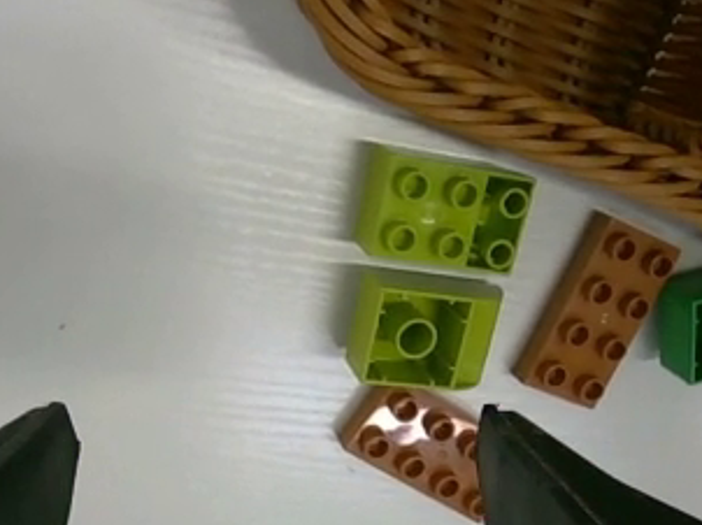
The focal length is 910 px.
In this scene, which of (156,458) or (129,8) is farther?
(156,458)

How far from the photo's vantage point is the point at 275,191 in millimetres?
276

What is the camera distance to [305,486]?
30.9cm

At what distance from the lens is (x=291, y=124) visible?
27.1cm

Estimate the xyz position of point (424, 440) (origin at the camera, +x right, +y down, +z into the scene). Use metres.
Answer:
(0.025, 0.061, 0.309)

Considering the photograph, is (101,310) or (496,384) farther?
(496,384)

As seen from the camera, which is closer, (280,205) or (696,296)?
(280,205)

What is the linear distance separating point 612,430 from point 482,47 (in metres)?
0.151

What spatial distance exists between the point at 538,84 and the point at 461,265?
0.060 m

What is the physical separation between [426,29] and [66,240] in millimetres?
121

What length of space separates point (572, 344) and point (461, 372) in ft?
0.142

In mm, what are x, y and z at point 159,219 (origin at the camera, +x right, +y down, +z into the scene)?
(-57, -13, 269)

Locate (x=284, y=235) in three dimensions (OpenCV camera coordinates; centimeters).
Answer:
(-2.1, -0.8, 28.1)

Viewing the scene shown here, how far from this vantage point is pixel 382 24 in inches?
8.29

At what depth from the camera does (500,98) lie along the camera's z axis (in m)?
0.225

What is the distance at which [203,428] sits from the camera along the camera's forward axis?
29.3 cm

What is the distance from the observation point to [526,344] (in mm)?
316

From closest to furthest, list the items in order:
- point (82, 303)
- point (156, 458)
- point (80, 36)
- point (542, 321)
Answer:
point (80, 36)
point (82, 303)
point (156, 458)
point (542, 321)

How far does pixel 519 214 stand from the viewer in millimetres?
277

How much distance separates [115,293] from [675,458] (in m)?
0.219

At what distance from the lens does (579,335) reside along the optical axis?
312 mm

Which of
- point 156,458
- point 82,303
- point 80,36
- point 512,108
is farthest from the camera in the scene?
point 156,458

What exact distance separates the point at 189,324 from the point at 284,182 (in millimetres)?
53
